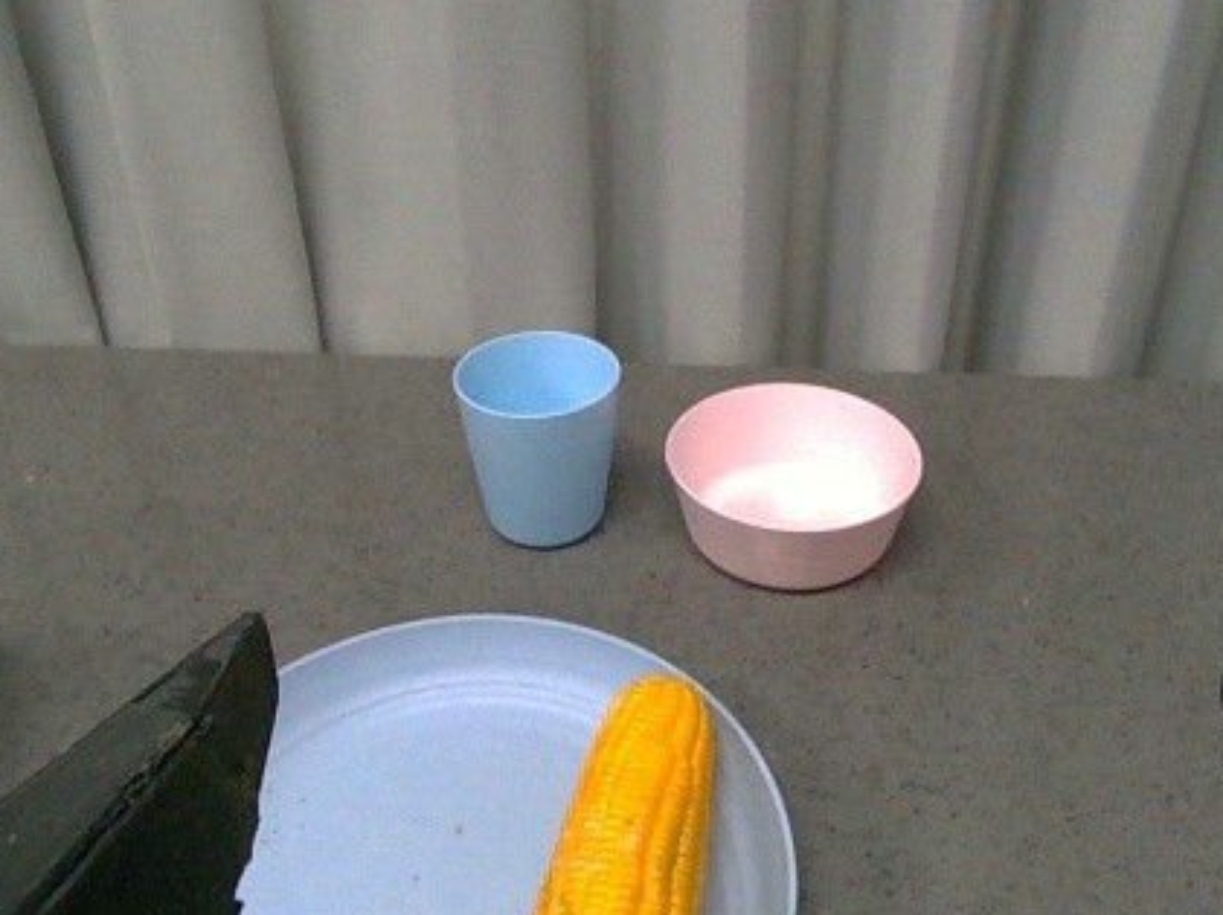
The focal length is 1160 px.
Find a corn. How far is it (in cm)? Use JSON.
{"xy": [617, 861], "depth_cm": 34.4}
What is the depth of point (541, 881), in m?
0.356
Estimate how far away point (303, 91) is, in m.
0.658
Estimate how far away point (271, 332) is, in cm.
72.7
